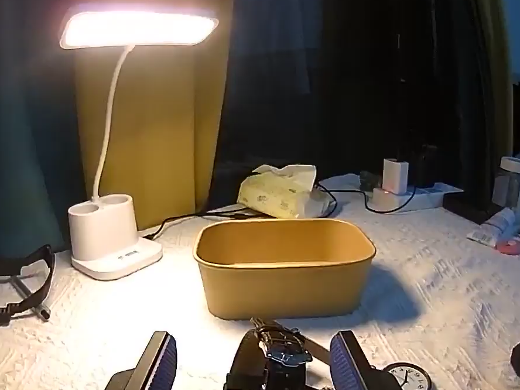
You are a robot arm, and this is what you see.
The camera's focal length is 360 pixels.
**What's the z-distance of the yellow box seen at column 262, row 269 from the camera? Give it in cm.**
28.8 centimeters.

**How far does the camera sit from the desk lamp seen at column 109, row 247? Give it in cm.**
41.8 centimeters.

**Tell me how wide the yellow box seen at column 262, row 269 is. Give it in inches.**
5.7 inches.

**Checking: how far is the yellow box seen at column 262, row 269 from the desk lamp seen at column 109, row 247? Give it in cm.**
22.5 centimeters.

